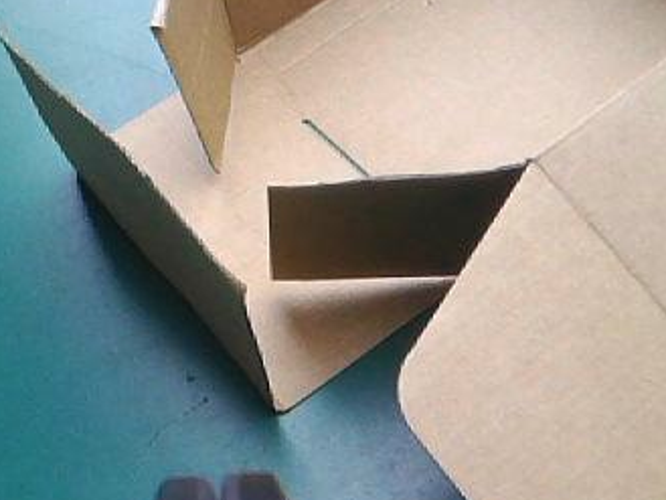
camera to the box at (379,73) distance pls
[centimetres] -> 50.6
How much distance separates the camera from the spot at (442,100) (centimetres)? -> 49.3
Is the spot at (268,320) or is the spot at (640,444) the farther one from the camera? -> spot at (268,320)
